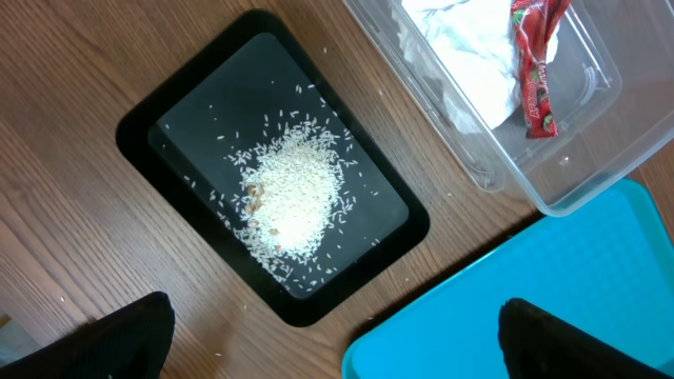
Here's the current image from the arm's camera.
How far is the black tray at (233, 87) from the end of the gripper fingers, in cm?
30.1
